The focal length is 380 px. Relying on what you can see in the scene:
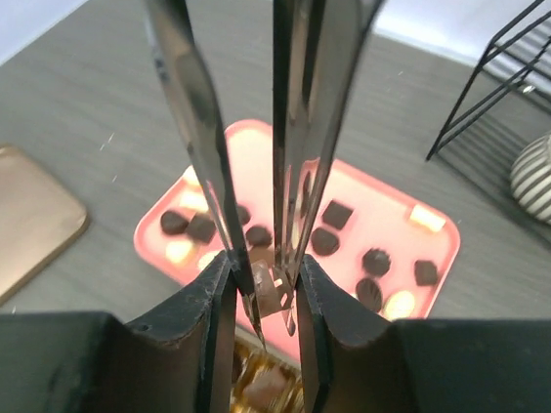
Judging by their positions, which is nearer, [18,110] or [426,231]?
[426,231]

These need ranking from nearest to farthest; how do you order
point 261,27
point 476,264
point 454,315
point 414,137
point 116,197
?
1. point 454,315
2. point 476,264
3. point 116,197
4. point 414,137
5. point 261,27

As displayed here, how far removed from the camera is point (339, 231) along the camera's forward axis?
423 mm

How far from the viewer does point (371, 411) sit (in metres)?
0.046

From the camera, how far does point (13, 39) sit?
24.28 inches

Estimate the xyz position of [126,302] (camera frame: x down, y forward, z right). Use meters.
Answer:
(0.098, 0.389, -0.153)

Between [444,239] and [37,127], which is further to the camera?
[37,127]

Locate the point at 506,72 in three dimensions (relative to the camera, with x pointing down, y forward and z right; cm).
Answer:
(-19.5, 55.8, 33.8)

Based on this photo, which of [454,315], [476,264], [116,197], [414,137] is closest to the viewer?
[454,315]

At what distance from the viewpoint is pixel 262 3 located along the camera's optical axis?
0.644m

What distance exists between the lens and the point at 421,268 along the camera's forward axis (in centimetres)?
38.8

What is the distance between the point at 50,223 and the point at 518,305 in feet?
1.687

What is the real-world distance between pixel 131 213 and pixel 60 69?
0.947ft

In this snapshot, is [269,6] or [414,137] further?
[269,6]

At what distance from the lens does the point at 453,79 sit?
548mm

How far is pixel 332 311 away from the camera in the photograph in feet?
0.281

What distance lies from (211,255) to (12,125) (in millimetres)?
351

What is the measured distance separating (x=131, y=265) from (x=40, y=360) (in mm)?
404

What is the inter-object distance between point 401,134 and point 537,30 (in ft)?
0.803

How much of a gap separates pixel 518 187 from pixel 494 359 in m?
0.440

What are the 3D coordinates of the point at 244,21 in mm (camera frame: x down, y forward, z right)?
(-297, 618, -49)

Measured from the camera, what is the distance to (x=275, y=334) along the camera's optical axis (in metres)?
0.367

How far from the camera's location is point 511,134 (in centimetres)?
49.3
